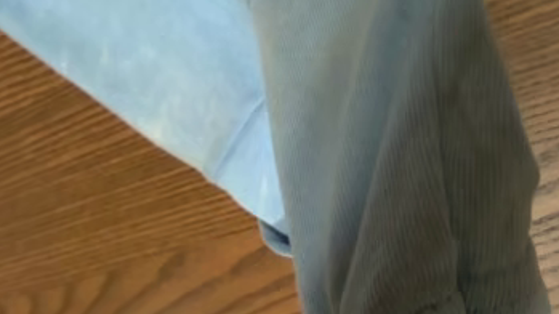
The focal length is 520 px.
### Report the point-to-point distance between pixel (239, 305) and pixel (274, 276). Report lengths in centimetres. Roughly is fine. Write numbers in words.
Three centimetres.

### how far pixel (212, 189) from pixel (529, 202)
Report lengths in centimetres. Roughly is fine. Write numbers in words.
Thirteen centimetres.

### Pixel (136, 76) — depth (centimetres)? Roughly is fine. Write numbers in words.
Twenty-three centimetres.

### How far away does pixel (212, 189) sit from the point where this was shot (centimetres)? Roughly is fine. Write numbers in words.
Twenty-four centimetres.

